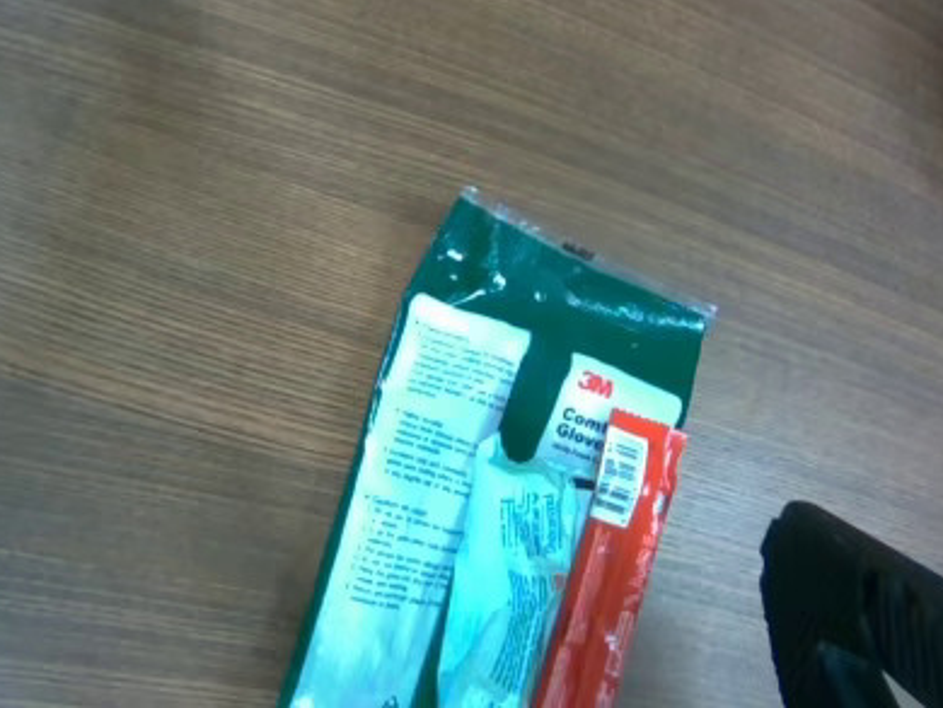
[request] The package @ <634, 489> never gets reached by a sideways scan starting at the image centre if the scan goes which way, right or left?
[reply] left
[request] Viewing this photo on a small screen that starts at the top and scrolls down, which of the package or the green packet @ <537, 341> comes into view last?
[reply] the package
